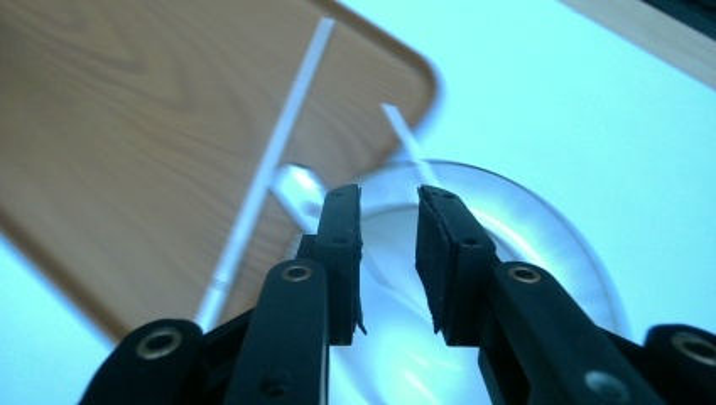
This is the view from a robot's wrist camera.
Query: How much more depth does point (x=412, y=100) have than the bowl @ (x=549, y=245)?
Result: 5.4 cm
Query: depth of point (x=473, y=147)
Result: 26.2 cm
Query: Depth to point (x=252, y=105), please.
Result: 25.5 cm
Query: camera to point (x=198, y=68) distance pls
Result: 26.3 cm
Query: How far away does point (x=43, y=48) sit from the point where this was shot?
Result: 25.8 cm
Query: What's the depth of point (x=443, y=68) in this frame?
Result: 28.6 cm
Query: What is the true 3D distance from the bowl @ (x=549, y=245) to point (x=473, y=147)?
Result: 8.5 cm
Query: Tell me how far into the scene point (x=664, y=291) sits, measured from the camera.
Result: 23.6 cm
